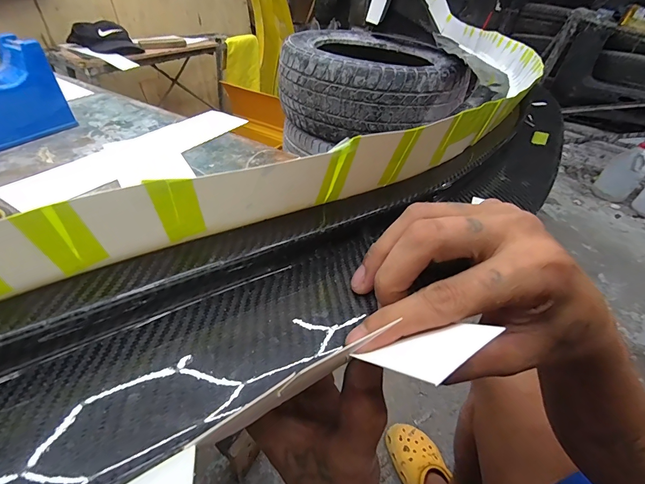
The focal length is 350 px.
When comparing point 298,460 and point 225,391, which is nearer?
point 225,391

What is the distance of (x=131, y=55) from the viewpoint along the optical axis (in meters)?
1.170

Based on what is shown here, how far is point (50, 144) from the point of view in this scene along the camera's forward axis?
347 millimetres

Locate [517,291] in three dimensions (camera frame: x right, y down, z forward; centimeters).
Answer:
(8.1, 2.1, 14.6)

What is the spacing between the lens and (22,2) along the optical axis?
114.9cm

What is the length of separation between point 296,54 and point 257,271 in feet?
3.193

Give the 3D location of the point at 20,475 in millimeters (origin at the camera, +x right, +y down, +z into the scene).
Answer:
(-102, 79, 118)

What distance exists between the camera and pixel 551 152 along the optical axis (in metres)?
0.414

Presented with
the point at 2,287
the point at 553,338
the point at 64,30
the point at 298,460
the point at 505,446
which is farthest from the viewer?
the point at 64,30

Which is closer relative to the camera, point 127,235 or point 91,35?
point 127,235

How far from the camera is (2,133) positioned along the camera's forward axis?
1.080 feet

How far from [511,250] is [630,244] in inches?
81.69

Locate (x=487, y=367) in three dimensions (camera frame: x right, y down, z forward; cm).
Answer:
(7.5, 5.7, 16.1)

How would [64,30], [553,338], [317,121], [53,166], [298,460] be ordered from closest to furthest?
[553,338]
[298,460]
[53,166]
[317,121]
[64,30]

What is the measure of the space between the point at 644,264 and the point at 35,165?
2.135 metres

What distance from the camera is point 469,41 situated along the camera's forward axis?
972 millimetres

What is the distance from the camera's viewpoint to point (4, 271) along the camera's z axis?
0.429ft

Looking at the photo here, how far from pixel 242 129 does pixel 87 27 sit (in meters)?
0.666

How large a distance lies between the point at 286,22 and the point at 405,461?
2424 mm

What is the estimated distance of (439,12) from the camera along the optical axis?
44.16 inches

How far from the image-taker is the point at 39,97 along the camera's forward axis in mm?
344

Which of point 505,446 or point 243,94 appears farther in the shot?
point 243,94

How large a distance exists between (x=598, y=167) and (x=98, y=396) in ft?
9.714
